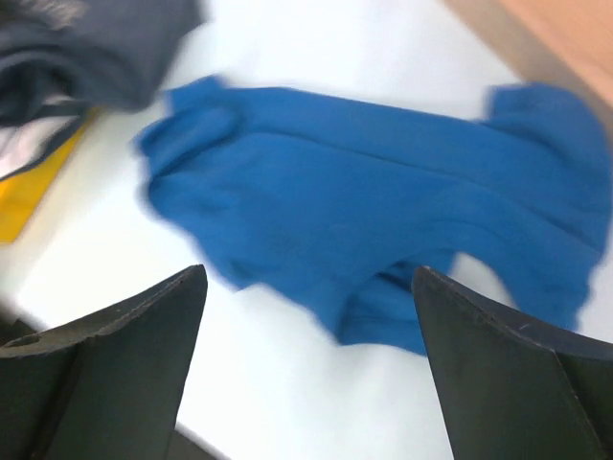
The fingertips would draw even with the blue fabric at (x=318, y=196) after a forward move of 15.1 centimeters.
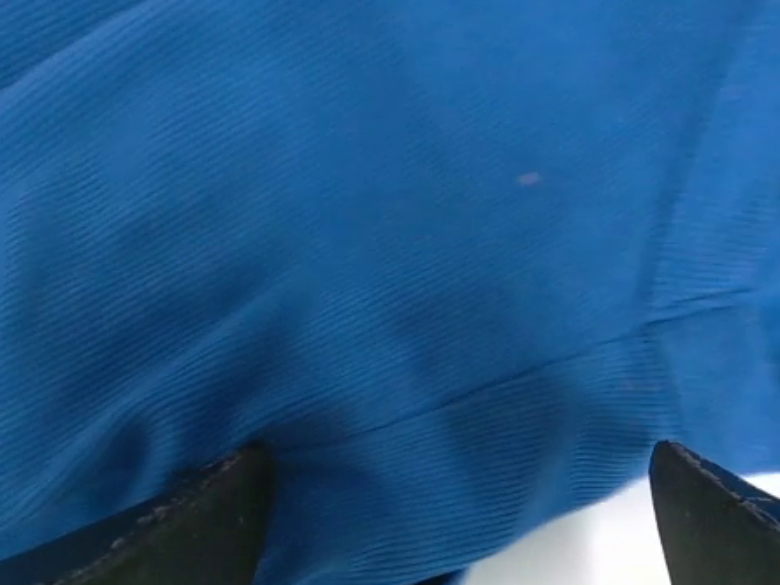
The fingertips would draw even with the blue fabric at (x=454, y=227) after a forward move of 3.7 centimeters.
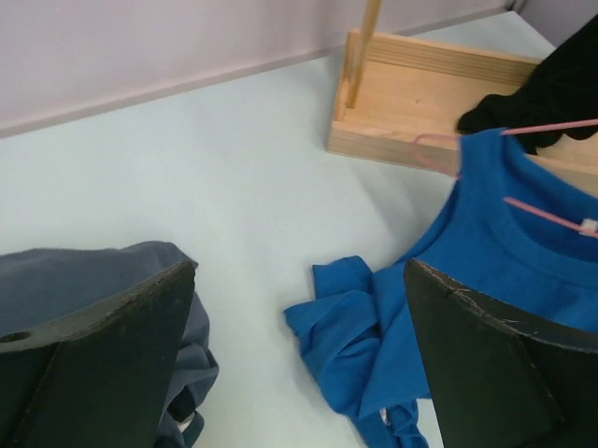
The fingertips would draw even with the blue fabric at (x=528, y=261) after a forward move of 13.1 centimeters.
